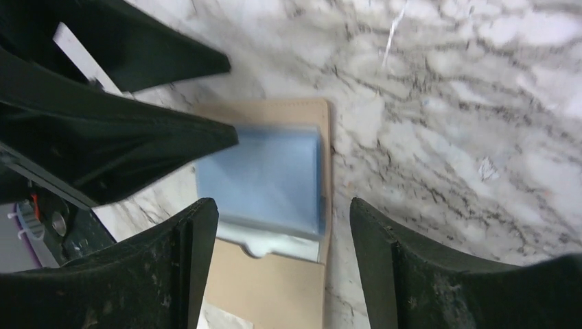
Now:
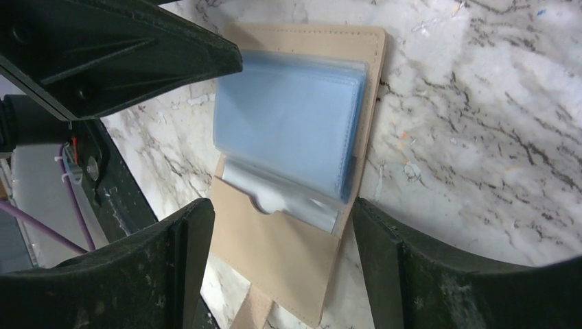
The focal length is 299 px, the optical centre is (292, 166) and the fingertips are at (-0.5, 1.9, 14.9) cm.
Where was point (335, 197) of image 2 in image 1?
[313, 232]
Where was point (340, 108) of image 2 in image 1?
[305, 161]
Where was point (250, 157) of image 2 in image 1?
[236, 213]
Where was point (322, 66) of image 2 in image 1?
[284, 131]
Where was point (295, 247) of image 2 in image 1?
[287, 281]
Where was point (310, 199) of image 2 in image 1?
[294, 238]
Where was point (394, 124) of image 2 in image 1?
[341, 177]
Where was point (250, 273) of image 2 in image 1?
[250, 314]
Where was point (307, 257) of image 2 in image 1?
[300, 287]
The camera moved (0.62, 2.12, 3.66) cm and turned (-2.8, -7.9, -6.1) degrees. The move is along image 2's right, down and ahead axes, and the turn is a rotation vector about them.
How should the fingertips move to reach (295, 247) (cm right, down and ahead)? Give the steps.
In image 1: (287, 281)
Lens distortion: too large to triangulate
Estimated depth ≈ 17.2 cm
Right of the camera = (x − centre x) × depth / focal length = (295 − 292) × 17.2 / 299 = 0.2 cm
Down from the camera = (y − centre y) × depth / focal length = (247 − 166) × 17.2 / 299 = 4.7 cm
Offset = (right, down, depth) − fingertips = (0.2, 4.7, 17.2) − (-0.5, 1.9, 14.9) = (0.7, 2.8, 2.3) cm
Would closing now pinch that exact spot? no
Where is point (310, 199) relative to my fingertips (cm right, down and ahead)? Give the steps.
In image 1: (294, 238)
Lens distortion: small
Corrected for the turn = (294, 238) rotated by (2.8, 7.9, 6.1) degrees = (328, 225)
Shift in y = 225 − 199 = 26 px
Pixels from centre = 225 − 166 = 59 px
Depth = (focal length × move down − pixels from centre × move ahead) / shift = (299 × 2.12 − 59 × 3.66) / 26 = (633.88 − 215.94) / 26 = 417.94 / 26 = 16.1 cm
Right of the camera = (x − centre x) × depth / focal length = (310 − 292) × 16.1 / 299 = 1.0 cm
Down from the camera = (y − centre y) × depth / focal length = (199 − 166) × 16.1 / 299 = 1.8 cm
Offset = (right, down, depth) − fingertips = (1.0, 1.8, 16.1) − (-0.5, 1.9, 14.9) = (1.5, -0.1, 1.2) cm
Would closing now pinch that exact spot? maybe
